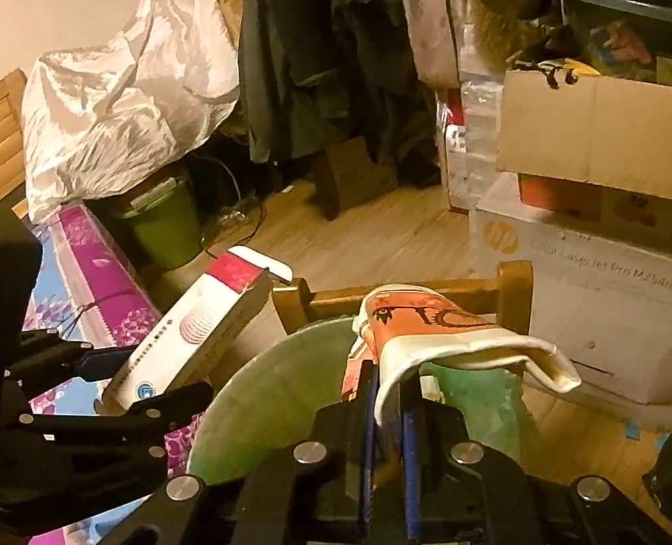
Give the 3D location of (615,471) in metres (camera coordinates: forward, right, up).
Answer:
(0.604, 0.538, -0.405)

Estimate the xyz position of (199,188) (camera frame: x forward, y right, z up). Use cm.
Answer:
(156.5, -55.1, 32.9)

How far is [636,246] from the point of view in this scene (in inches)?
18.12

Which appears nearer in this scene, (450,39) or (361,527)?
(361,527)

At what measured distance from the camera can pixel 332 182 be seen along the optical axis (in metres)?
1.503

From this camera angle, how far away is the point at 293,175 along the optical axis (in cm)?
185.6

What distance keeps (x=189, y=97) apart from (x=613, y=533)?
5.074ft

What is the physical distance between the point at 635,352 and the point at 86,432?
0.736 meters

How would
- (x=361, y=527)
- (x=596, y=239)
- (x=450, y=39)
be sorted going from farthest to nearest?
1. (x=450, y=39)
2. (x=596, y=239)
3. (x=361, y=527)

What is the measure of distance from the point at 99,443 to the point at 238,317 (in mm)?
112

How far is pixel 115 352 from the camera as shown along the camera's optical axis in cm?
21.7

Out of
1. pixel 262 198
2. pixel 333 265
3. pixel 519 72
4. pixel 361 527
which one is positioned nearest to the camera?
pixel 361 527

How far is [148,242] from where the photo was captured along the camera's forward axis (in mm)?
1435

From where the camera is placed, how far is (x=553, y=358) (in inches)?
4.20

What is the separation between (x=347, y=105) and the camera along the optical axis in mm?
1155

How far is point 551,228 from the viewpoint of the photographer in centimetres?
55.0

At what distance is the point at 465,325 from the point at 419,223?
132.7cm

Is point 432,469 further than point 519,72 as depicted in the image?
No

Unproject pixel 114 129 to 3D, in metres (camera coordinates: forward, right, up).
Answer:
(1.208, -0.778, 0.480)

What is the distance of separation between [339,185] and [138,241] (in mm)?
788

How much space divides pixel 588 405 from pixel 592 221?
435 mm

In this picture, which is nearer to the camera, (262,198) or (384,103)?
(384,103)

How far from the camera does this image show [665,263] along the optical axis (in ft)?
1.422
